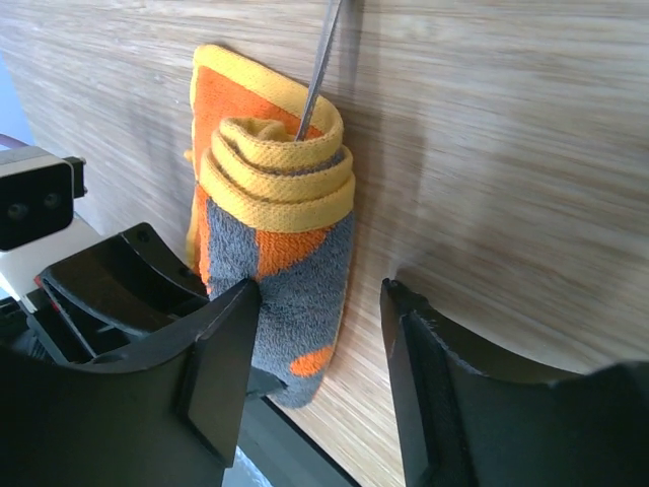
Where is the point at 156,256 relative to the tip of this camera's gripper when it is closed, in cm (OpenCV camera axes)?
(-9.2, -1.1, 7.2)

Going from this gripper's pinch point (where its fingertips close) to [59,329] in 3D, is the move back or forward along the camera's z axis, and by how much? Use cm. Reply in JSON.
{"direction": "forward", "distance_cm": 4.6}

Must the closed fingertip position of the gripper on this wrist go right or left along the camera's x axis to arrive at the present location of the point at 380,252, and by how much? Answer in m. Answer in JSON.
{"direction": "right", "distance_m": 0.023}

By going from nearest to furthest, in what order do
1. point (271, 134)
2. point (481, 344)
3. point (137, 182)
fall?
1. point (481, 344)
2. point (271, 134)
3. point (137, 182)

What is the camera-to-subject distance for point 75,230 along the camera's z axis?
0.744 ft

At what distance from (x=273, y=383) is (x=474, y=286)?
0.100 meters

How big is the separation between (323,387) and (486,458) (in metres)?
0.165

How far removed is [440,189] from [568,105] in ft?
0.131

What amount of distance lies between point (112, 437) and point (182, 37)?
186 mm

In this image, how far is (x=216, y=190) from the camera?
122mm

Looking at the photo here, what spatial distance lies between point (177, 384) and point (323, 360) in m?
0.103

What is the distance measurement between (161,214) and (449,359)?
0.266 m

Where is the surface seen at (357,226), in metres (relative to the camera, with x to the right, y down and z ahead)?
(0.012, -0.006, 0.151)

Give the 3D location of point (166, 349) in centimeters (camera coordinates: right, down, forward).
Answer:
(-3.2, 2.2, 8.0)

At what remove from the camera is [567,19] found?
8.3 centimetres

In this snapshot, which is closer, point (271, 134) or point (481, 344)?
point (481, 344)

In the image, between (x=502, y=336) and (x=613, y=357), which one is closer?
(x=613, y=357)

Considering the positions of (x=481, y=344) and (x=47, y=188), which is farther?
(x=47, y=188)

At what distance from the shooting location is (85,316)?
0.189 m

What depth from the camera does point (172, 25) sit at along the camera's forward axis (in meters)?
0.189

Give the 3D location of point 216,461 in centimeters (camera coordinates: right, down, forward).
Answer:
(-2.6, 5.2, 9.4)

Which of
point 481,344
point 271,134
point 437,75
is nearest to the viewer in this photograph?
point 481,344

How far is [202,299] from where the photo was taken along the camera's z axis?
21.1cm

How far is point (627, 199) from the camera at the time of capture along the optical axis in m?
0.087

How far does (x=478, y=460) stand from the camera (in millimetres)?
64

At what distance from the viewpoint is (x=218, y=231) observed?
0.420 feet

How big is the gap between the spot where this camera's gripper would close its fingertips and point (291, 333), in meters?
0.019
